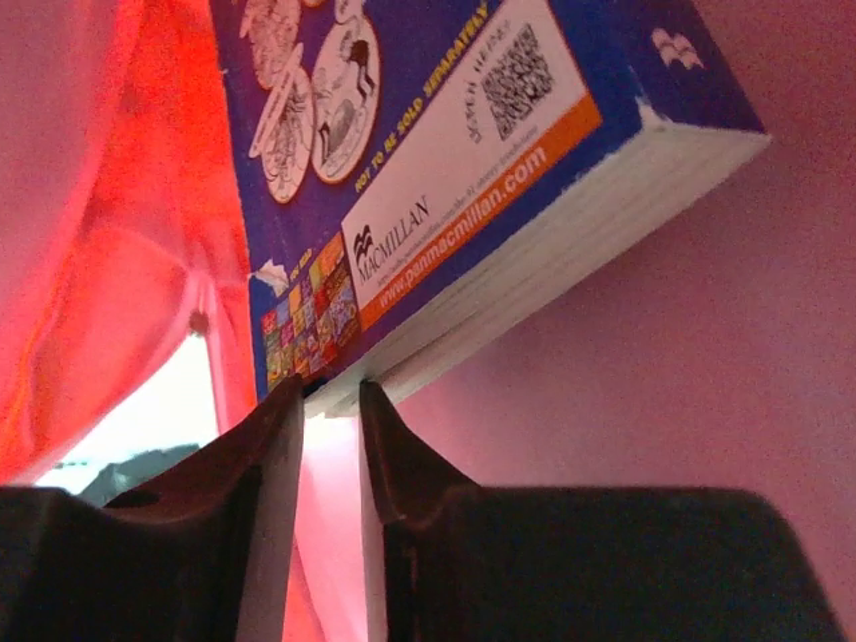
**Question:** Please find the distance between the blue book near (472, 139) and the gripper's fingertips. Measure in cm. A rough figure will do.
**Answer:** 8 cm away.

